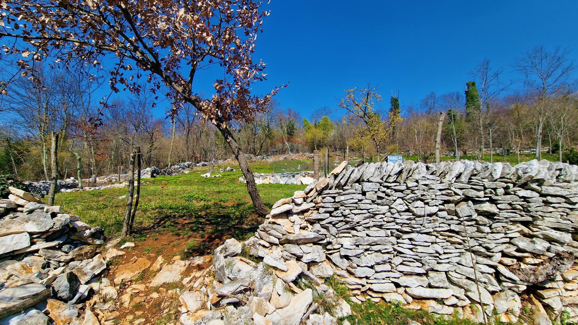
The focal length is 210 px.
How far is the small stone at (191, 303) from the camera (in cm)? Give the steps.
Edge pixels: (179, 300), (207, 300)
Real size ≈ 37.4 cm
Size in the image = 207 − 179 = 28 px
Distance from the camera = focal length × real size / size in the image = 210 × 37.4 / 28 = 280.5 cm
